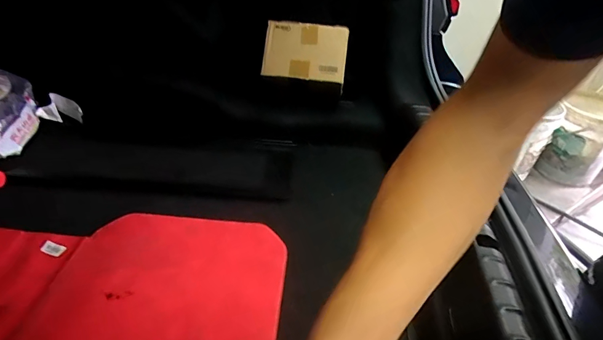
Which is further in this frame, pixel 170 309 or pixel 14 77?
pixel 14 77

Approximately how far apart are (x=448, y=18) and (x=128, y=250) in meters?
0.831

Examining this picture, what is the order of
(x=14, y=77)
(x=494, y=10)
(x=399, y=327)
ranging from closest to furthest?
(x=399, y=327)
(x=14, y=77)
(x=494, y=10)

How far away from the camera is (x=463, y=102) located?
0.894ft

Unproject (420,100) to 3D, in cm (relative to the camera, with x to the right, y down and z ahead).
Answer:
(32.9, -19.1, 103.6)

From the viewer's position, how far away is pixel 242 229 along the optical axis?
0.637 m

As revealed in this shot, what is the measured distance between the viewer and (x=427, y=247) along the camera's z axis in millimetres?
275

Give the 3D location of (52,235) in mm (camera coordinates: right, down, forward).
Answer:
(-415, 109, 625)

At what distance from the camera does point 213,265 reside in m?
0.588

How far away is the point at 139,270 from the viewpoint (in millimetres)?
584

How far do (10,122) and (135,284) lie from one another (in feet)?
1.629

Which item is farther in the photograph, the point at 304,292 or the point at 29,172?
the point at 29,172

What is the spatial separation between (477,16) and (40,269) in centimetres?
184.8

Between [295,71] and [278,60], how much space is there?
0.048 meters

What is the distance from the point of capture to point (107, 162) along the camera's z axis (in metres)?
0.816

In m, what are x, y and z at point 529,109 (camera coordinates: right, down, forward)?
(0.154, -0.041, 0.253)

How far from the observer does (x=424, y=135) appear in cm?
28.8

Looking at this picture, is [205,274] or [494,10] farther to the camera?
[494,10]

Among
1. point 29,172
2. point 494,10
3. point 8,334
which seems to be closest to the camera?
point 8,334

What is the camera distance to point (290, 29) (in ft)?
2.882

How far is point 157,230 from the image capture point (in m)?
0.644

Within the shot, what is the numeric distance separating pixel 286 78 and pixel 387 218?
64.0 centimetres

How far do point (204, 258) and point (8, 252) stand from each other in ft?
1.027
